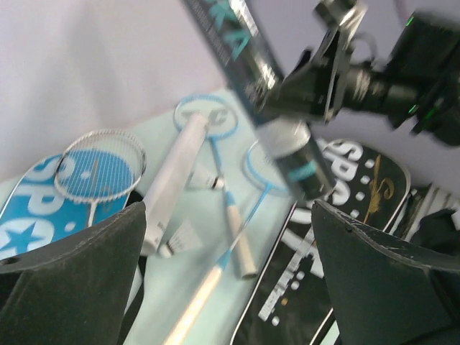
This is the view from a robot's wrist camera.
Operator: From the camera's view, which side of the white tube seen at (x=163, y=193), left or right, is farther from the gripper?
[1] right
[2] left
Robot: 2
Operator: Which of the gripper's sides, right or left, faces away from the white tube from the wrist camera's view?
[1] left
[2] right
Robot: 2
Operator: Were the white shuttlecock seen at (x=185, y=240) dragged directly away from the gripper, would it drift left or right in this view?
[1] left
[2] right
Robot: 1
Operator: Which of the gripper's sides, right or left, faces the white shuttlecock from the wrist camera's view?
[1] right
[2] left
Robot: 2
